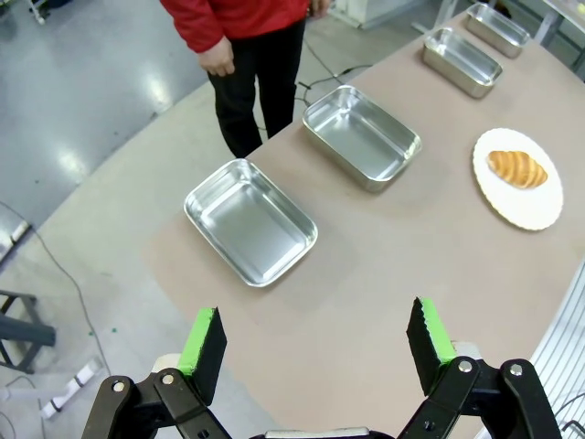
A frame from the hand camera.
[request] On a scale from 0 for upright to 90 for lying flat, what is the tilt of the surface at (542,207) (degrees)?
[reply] 84°
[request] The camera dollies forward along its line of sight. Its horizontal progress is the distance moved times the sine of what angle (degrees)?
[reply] 22°
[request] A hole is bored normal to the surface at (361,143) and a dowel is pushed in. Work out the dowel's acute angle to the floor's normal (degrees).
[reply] 1°
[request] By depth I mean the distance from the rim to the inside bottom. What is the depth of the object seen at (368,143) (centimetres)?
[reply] 5.2 centimetres
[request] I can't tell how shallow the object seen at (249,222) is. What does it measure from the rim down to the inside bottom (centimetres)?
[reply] 5.2 centimetres
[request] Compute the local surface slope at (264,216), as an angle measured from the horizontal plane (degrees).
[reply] 1°
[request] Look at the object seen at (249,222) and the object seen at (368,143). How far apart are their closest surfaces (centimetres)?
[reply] 9.7 centimetres
